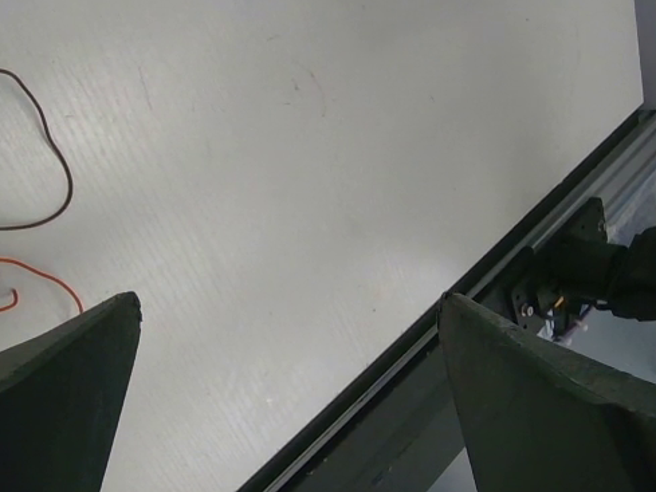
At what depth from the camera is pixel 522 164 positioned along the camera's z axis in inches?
21.43

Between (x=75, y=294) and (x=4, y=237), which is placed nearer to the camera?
(x=4, y=237)

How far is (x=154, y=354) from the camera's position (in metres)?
0.32

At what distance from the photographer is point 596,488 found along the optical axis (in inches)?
2.95

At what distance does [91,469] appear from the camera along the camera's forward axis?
112 mm

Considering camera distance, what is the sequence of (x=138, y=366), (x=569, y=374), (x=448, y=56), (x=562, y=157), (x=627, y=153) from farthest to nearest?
(x=627, y=153), (x=562, y=157), (x=448, y=56), (x=138, y=366), (x=569, y=374)

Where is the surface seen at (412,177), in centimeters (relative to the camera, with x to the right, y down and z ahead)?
(7.0, -5.7, 44.4)

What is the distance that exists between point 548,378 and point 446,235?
40.2cm

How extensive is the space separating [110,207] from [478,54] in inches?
13.74

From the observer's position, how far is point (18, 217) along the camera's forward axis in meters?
0.26

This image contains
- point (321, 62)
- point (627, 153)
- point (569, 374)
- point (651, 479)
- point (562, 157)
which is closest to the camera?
point (651, 479)

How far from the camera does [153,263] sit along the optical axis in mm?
311

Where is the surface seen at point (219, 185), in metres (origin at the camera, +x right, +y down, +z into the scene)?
(-0.069, -0.038, 0.331)

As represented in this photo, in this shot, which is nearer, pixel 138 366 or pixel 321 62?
pixel 138 366

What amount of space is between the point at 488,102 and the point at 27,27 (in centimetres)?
38.6

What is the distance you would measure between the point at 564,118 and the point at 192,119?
1.423 feet

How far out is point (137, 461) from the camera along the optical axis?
1.060ft

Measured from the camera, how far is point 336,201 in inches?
15.56

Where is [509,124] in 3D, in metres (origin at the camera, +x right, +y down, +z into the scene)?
(0.175, -0.118, 0.520)

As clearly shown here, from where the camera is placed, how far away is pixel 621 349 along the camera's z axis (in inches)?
29.87

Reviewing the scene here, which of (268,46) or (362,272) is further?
(362,272)

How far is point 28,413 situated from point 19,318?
8.47 inches

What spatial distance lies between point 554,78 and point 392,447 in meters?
0.40
